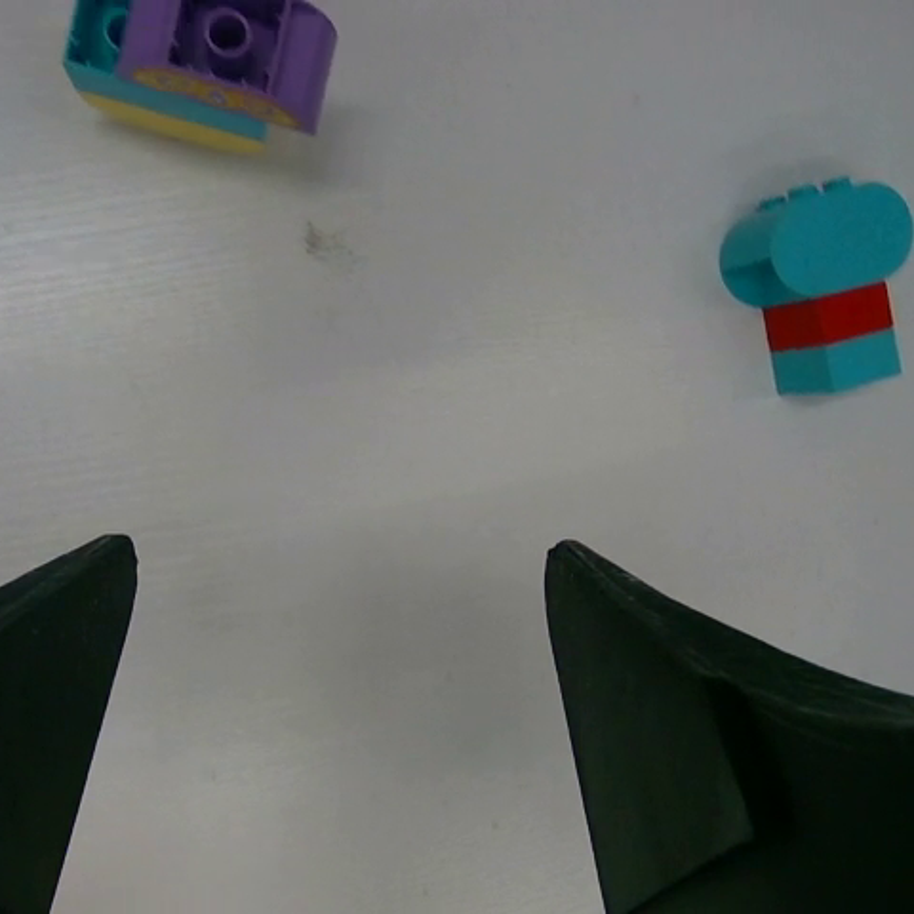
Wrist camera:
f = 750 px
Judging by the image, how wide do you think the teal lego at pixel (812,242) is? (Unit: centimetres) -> 4.1
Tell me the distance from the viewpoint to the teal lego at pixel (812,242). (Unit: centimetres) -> 28.0
